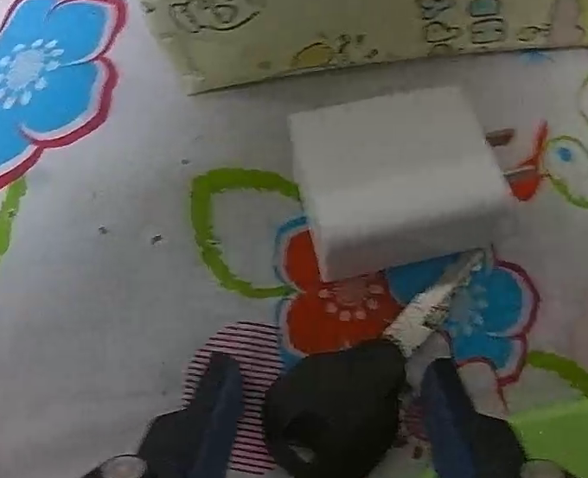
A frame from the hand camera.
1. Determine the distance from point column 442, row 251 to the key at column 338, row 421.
5.0 cm
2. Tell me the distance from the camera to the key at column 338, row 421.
11.1 cm
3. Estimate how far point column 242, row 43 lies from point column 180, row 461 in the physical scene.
10.8 cm
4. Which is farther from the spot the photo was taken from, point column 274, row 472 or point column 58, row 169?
point column 58, row 169
